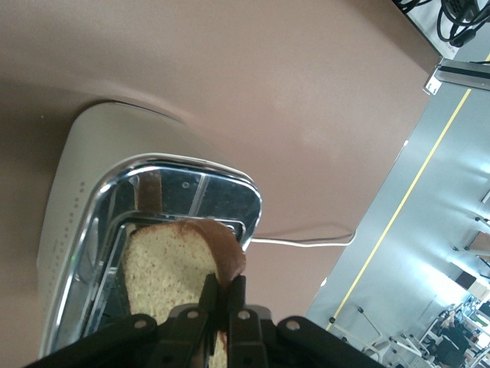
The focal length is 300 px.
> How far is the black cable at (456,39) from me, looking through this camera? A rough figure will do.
about 59 cm
